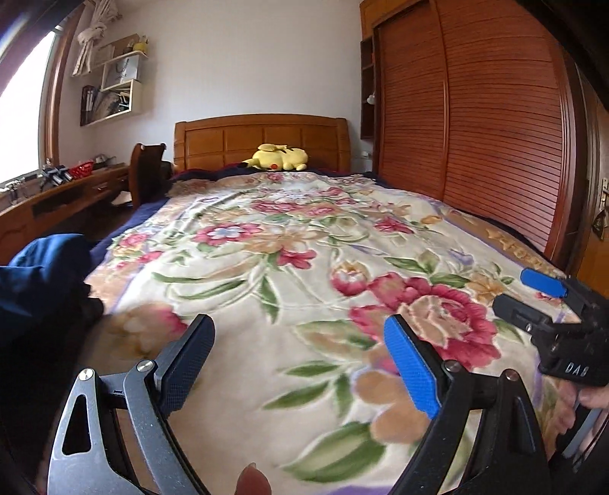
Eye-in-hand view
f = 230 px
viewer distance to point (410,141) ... 119.0 cm
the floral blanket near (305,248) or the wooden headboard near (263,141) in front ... The floral blanket
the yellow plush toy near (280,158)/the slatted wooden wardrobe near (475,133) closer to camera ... The slatted wooden wardrobe
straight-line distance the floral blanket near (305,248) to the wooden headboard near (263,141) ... 138.9 cm
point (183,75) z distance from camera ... 129.7 cm
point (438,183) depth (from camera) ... 103.3 cm
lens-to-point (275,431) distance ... 18.1 cm
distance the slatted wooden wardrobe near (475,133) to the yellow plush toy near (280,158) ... 121.0 cm
